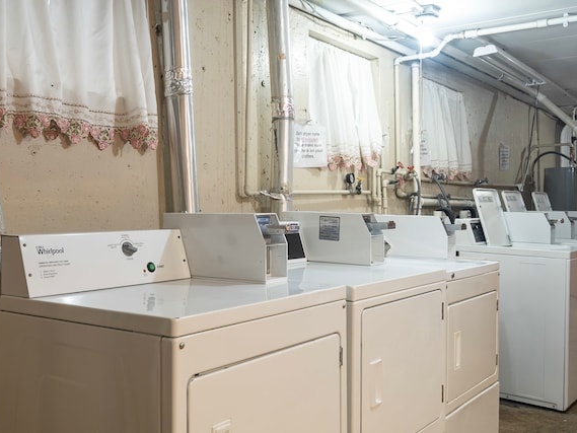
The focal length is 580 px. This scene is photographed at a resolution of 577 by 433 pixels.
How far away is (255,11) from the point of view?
2997 mm

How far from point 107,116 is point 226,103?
72 cm

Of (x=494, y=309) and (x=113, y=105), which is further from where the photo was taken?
(x=494, y=309)

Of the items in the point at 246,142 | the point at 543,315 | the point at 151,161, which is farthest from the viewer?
the point at 543,315

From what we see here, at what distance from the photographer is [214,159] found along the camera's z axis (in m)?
2.78

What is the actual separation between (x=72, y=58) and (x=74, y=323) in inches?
45.0

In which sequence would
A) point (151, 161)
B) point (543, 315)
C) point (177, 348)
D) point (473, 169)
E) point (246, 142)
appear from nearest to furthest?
1. point (177, 348)
2. point (151, 161)
3. point (246, 142)
4. point (543, 315)
5. point (473, 169)

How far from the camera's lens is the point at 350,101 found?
3.70m

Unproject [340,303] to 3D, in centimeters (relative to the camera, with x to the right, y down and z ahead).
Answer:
(16, 26, 176)

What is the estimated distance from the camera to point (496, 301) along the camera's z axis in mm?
2778

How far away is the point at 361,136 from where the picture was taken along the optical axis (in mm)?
3748

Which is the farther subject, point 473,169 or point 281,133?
point 473,169

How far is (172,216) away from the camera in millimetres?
2069

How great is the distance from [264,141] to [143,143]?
2.69ft

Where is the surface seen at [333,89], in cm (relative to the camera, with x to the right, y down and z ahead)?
(27, -78, 356)

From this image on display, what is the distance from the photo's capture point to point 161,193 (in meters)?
2.52

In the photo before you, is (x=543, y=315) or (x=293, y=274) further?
(x=543, y=315)

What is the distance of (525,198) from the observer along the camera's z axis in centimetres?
683

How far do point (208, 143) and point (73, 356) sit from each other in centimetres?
148

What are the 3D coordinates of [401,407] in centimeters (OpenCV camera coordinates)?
(39, 66, 201)

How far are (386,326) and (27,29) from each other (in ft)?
5.19

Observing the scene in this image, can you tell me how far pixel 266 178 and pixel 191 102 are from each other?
2.50 feet

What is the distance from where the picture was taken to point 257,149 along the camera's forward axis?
3.01m
